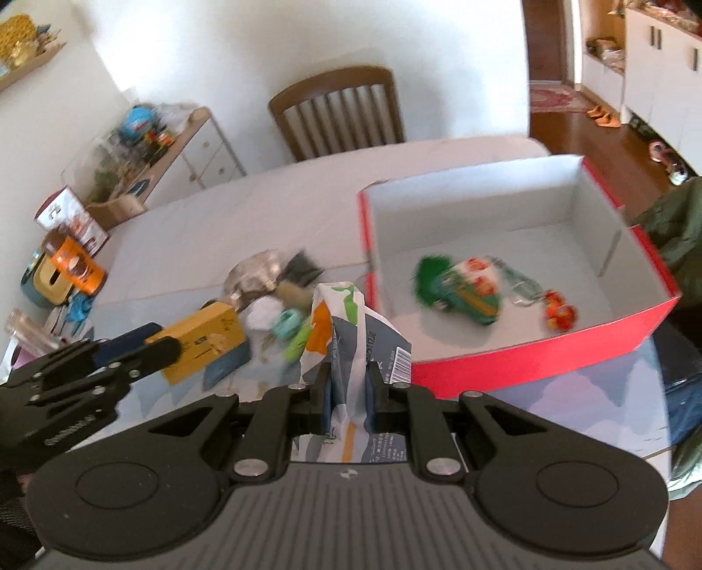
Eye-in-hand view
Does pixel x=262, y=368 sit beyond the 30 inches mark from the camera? no
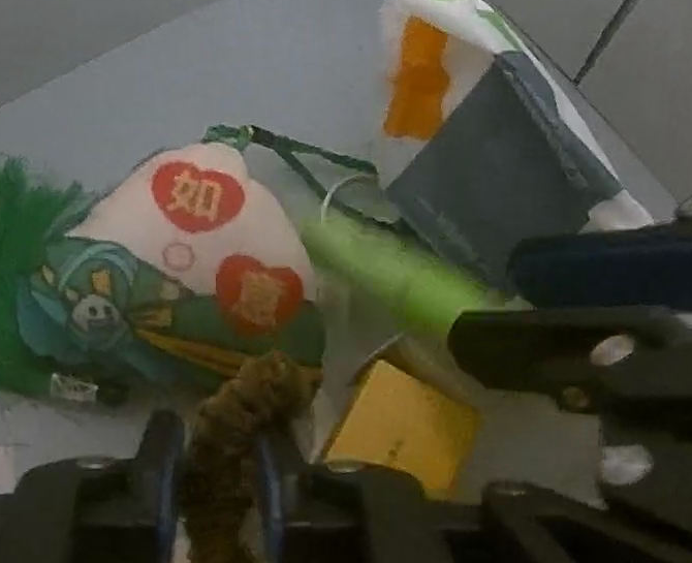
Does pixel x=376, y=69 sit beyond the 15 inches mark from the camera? no
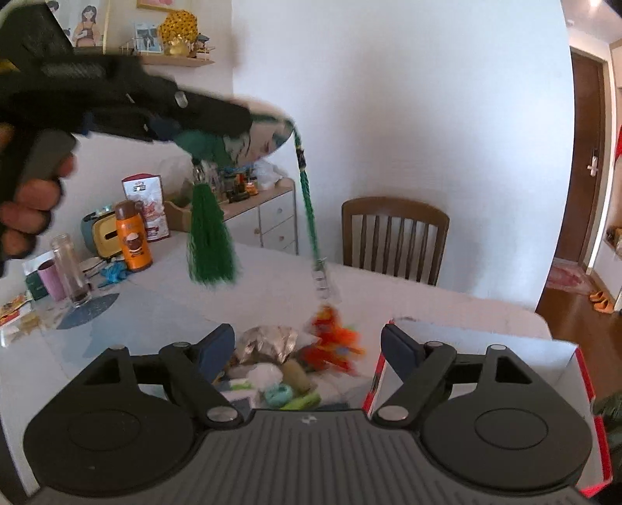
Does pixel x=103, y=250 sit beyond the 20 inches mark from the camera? yes
